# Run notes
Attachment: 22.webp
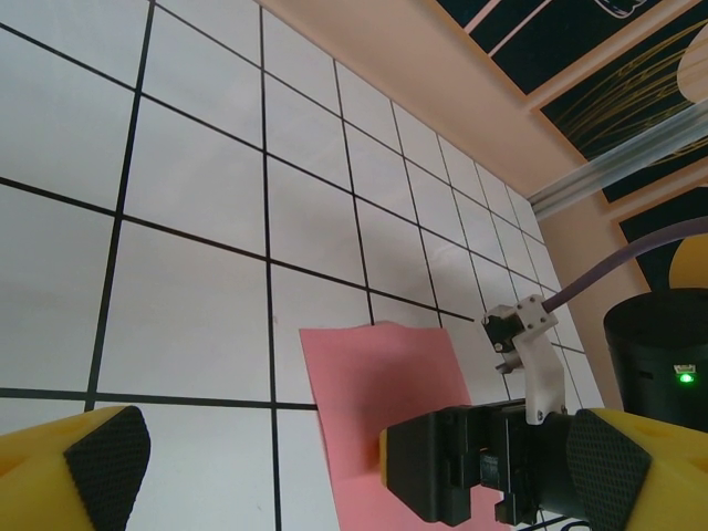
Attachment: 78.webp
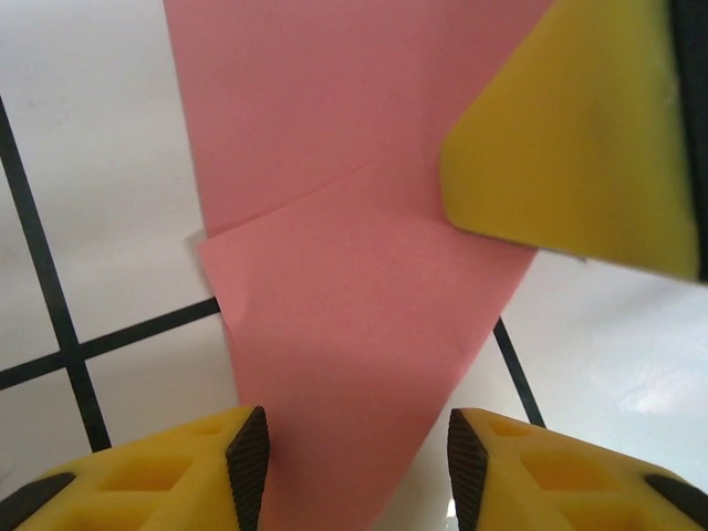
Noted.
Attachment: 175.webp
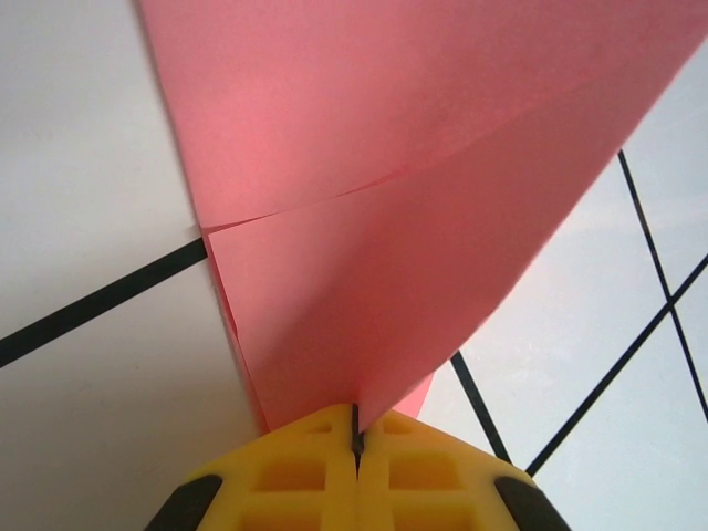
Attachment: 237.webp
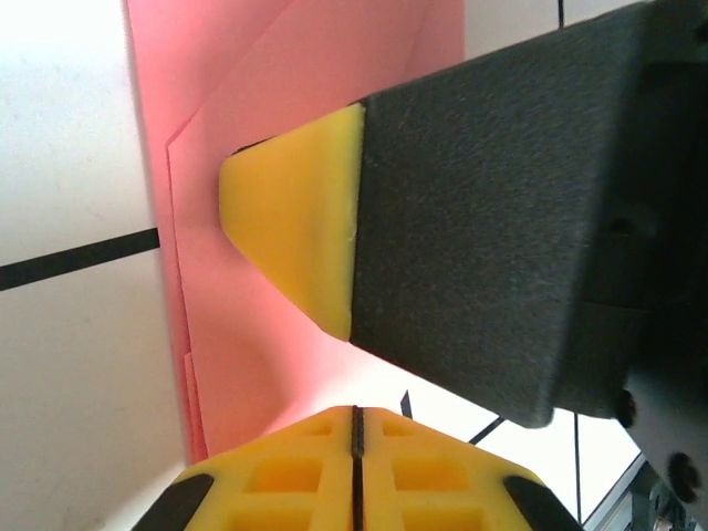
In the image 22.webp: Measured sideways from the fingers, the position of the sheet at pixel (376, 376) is 1.6 cm to the right.
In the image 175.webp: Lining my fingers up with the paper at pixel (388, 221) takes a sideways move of 0.7 cm to the right.
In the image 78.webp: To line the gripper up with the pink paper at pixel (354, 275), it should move 0.1 cm to the left and 2.0 cm up.
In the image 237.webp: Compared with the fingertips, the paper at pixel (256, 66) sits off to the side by 2.2 cm to the left.
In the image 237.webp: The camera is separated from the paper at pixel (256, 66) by 9.4 cm.
